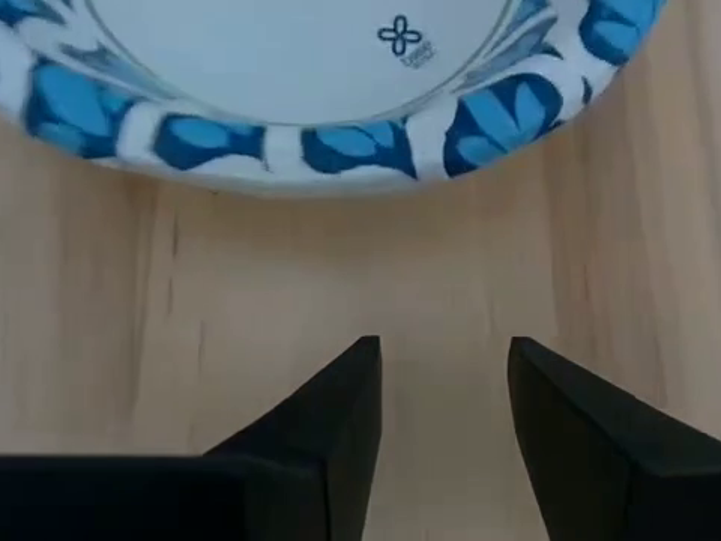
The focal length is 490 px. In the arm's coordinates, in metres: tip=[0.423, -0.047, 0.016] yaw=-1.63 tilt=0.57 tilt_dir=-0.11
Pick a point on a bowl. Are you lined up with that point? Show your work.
Bowl: pixel (263, 96)
Spot straight below the gripper: (434, 358)
Error right in the picture ≈ -0.047 m
Error up in the picture ≈ 0.069 m
Picture right, in the arm's axes = (cos(yaw), sin(yaw)) = (cos(-1.63), sin(-1.63)) = (-0.059, -0.998)
Picture up, in the arm's axes = (-sin(yaw), cos(yaw)) = (0.998, -0.059)
Move = error right * picture right + error up * picture up = -0.047 * (-0.059, -0.998) + 0.069 * (0.998, -0.059) = (0.072, 0.043) m
Goal = tip + move = (0.423, -0.047) + (0.072, 0.043) = (0.495, -0.004) m
Length of the move = sqrt(0.072^2 + 0.043^2) = 0.084 m
Lined up (within 0.02 m)? 0.084 >= 0.02, so no
